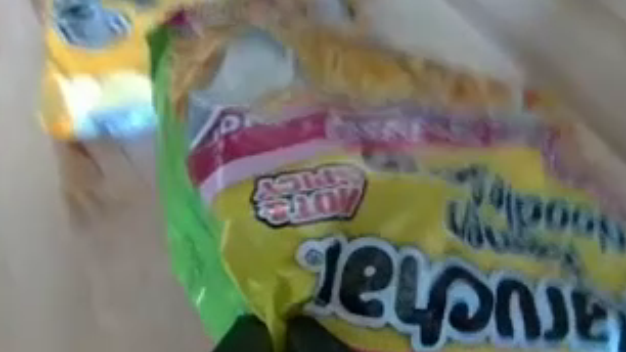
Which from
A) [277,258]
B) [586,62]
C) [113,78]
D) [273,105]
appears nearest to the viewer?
[277,258]

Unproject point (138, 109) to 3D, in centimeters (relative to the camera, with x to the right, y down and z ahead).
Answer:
(-5.7, -2.1, 21.1)

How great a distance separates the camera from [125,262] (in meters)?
0.183

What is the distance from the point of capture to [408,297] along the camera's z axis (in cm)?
11.3

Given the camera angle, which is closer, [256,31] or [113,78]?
[256,31]

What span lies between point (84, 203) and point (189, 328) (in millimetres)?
58

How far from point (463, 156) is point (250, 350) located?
0.072 metres

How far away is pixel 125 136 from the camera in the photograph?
22.0cm

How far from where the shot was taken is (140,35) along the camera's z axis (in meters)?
0.212

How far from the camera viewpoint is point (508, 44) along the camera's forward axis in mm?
282

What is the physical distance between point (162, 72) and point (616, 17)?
0.738 ft

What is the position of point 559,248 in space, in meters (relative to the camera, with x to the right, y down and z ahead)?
(0.047, 0.014, 0.134)

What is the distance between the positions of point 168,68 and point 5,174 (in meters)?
0.090

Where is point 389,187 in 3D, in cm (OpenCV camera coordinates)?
(1.4, 0.2, 12.7)

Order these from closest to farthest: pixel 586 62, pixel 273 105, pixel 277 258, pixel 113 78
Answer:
pixel 277 258 < pixel 273 105 < pixel 113 78 < pixel 586 62

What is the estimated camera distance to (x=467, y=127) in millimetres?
152

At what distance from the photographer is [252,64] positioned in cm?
14.5

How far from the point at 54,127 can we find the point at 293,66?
0.331 ft

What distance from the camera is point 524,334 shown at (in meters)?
0.119

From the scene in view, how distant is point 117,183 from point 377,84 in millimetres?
95

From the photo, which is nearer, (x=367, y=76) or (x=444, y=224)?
(x=444, y=224)

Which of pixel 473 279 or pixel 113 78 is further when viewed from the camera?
pixel 113 78

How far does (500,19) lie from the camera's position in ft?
0.971
